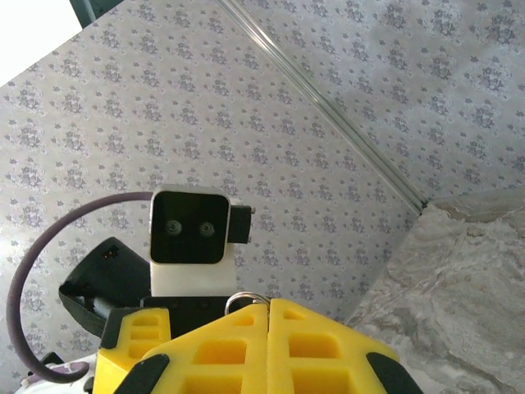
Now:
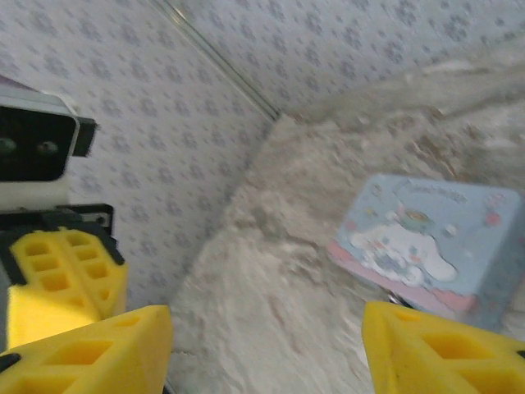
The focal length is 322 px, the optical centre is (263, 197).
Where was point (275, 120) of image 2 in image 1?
[420, 210]
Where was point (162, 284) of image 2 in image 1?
hidden
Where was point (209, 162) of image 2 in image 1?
[346, 248]
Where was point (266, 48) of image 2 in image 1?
[419, 139]
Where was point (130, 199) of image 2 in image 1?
[267, 275]
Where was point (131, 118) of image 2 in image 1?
[279, 199]
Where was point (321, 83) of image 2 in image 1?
[484, 176]
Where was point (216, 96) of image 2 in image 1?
[359, 182]
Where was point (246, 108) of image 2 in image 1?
[388, 195]
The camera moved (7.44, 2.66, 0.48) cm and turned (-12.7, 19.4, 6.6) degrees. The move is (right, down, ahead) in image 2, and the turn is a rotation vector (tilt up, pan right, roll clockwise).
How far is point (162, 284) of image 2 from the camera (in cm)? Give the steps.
Same point in image 1: hidden, so can't triangulate
Depth by eye ≈ 82.5 cm
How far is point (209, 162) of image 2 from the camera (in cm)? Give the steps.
Same point in image 1: (346, 248)
Lens distortion: small
Without the rotation = (346, 248) rotated by (12.7, -19.4, -6.6) degrees = (236, 172)
Disparity in x = 236 - 209 = 27 px
Pixels from centre = 236 - 263 = -27 px
Depth = (focal length * move right - pixels from centre * move ahead) / disparity = (322 * 7.44 - (-27) * 0.48) / 27 = (2395.68 - (-12.96)) / 27 = 2408.64 / 27 = 89.2 cm
